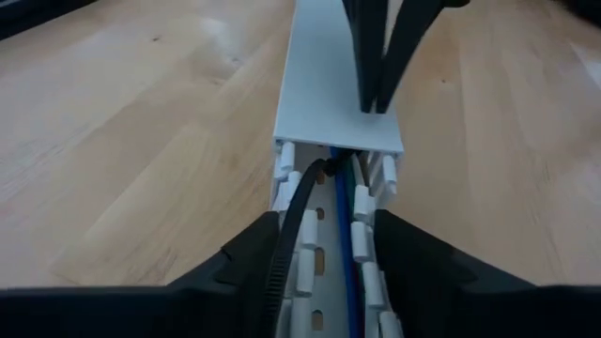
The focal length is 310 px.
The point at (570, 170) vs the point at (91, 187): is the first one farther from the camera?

yes

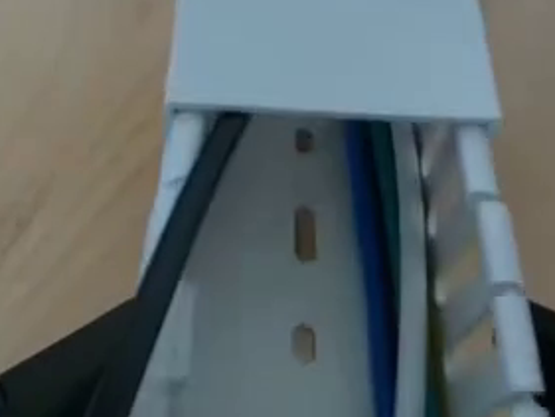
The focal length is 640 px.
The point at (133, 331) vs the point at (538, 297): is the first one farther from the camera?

no

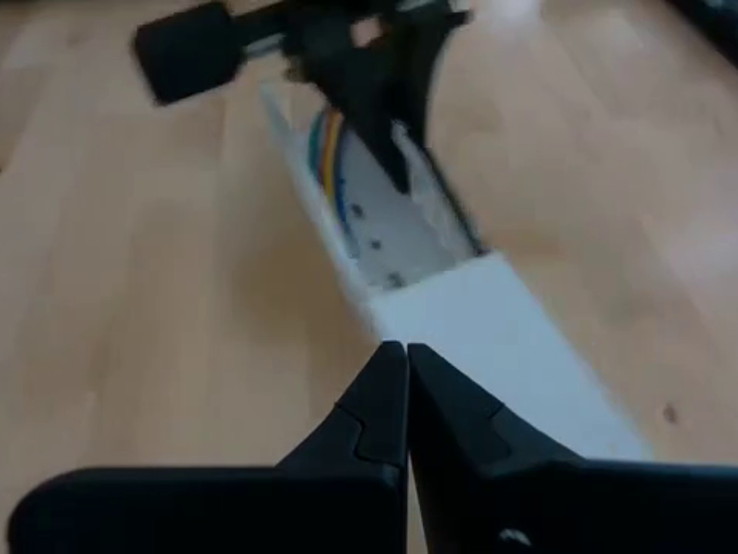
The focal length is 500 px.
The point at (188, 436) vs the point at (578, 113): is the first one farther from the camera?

no

